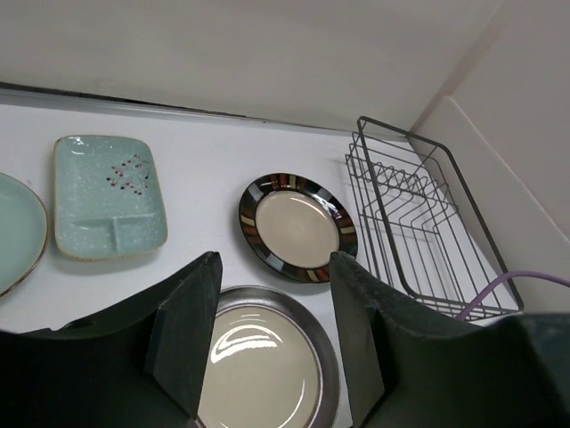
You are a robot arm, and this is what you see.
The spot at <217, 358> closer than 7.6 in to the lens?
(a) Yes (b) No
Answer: b
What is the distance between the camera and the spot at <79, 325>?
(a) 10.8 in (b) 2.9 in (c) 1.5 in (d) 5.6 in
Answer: b
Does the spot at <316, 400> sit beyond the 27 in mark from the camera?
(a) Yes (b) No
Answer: b
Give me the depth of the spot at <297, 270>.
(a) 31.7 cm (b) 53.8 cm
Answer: b
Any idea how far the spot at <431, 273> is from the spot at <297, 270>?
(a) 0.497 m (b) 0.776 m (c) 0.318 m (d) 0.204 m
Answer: c
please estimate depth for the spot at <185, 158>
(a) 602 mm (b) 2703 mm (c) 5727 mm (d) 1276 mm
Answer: a
